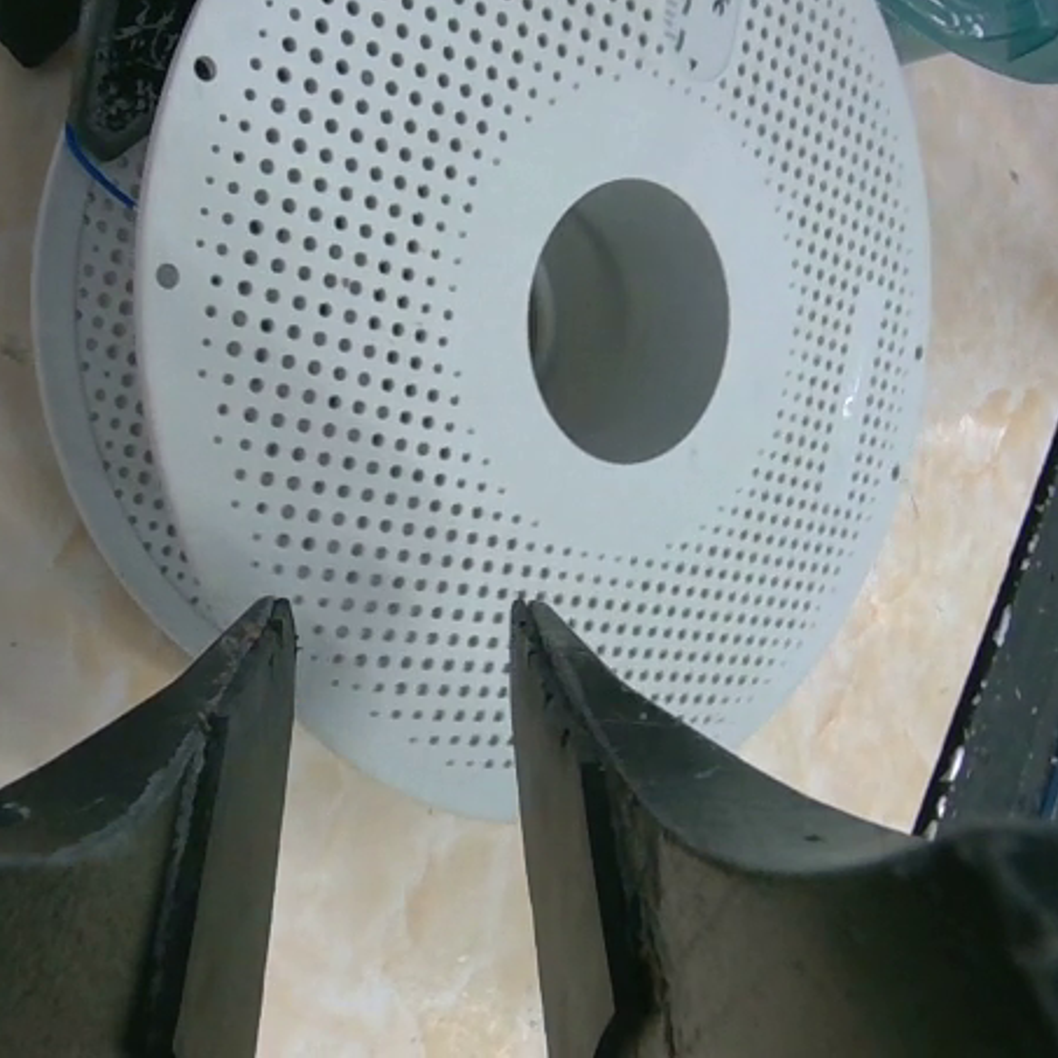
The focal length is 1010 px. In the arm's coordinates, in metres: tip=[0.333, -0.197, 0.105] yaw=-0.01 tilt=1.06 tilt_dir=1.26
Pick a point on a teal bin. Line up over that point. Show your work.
Teal bin: pixel (1035, 5)
Spot straight below the gripper: (345, 626)
Offset right in the image ≈ 0.213 m
Offset up in the image ≈ 0.174 m
Image right, in the arm's axes = (cos(yaw), sin(yaw)) = (cos(-0.01), sin(-0.01)) = (1.000, -0.010)
Image up, in the arm's axes = (-sin(yaw), cos(yaw)) = (0.010, 1.000)
Move = offset right * image right + offset up * image up = 0.213 * (1.000, -0.010) + 0.174 * (0.010, 1.000) = (0.215, 0.172) m
Target = tip + move = (0.333, -0.197) + (0.215, 0.172) = (0.548, -0.025) m
Distance to move = sqrt(0.215^2 + 0.172^2) = 0.275 m
Lined up to begin with (within 0.02 m)? 0.275 >= 0.02, so no
